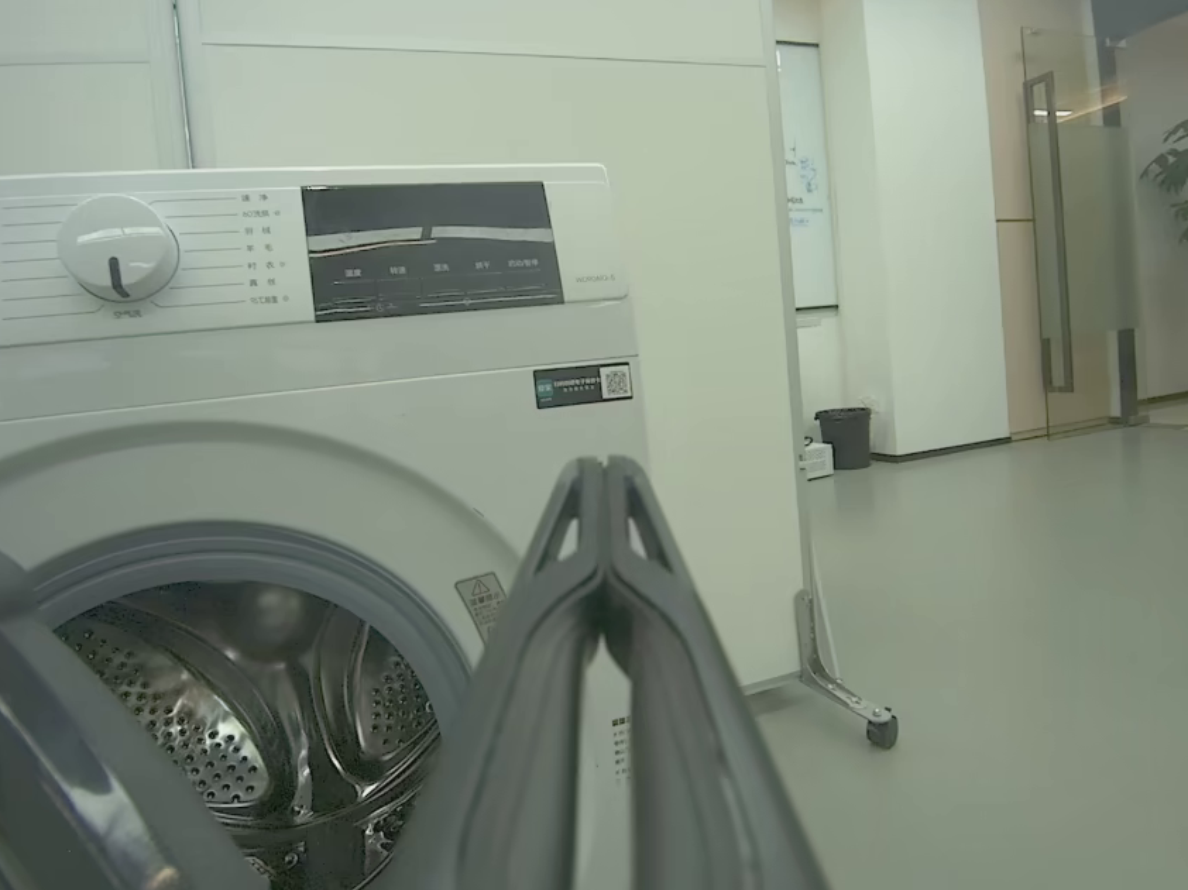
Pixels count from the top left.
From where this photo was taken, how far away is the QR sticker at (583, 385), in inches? Approximately 16.0in.
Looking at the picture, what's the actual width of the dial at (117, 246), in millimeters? About 51mm, judging by the image.
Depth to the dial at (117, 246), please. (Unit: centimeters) Maybe 31.6cm.
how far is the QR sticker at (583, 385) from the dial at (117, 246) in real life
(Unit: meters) ~0.240m
